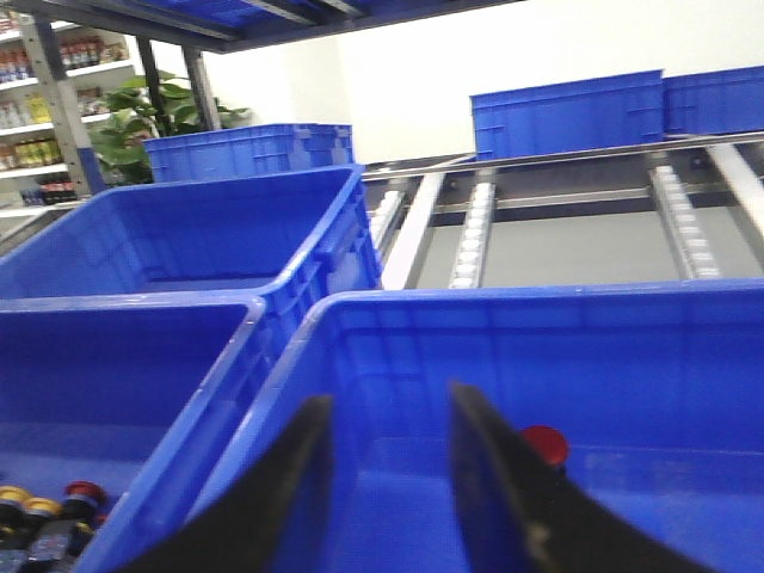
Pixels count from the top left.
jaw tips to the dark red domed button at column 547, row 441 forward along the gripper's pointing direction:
26 centimeters
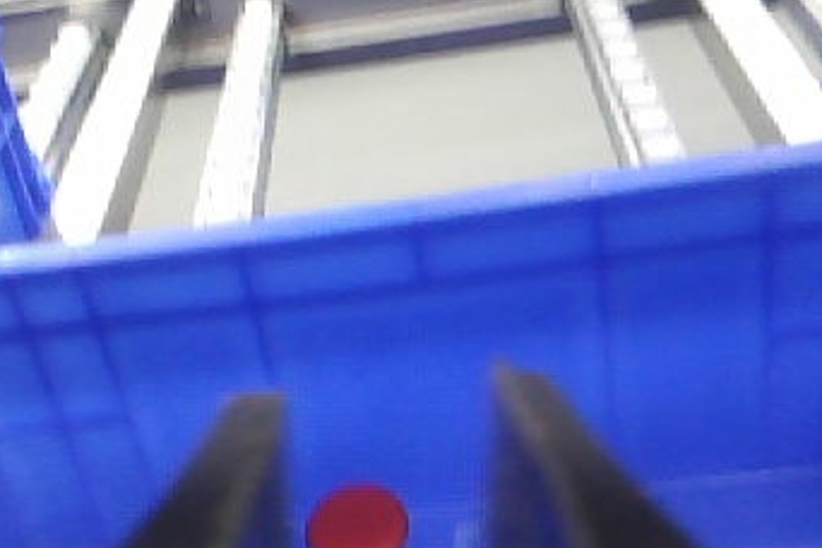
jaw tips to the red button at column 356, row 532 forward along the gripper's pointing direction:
26 centimeters
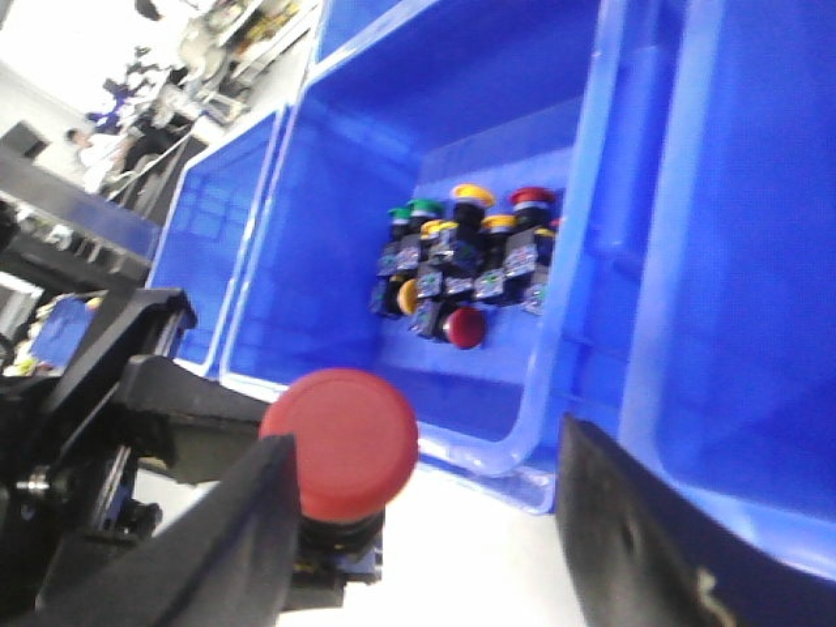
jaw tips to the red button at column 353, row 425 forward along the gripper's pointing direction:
4 centimeters
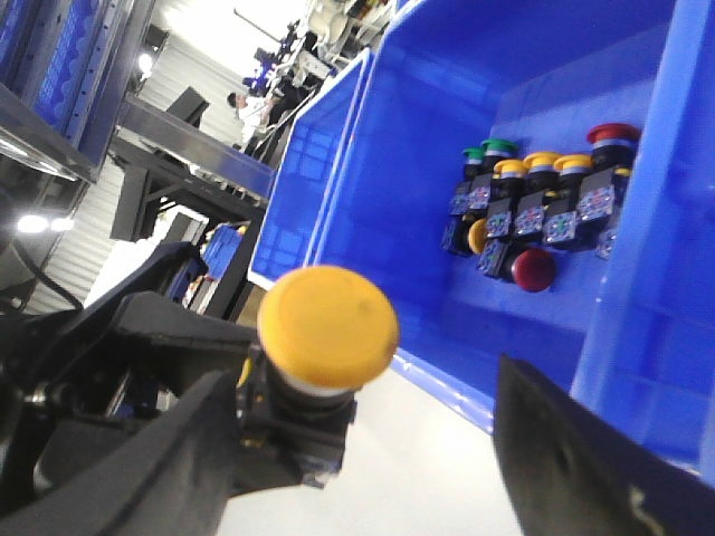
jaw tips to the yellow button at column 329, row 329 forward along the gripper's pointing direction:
3 centimeters
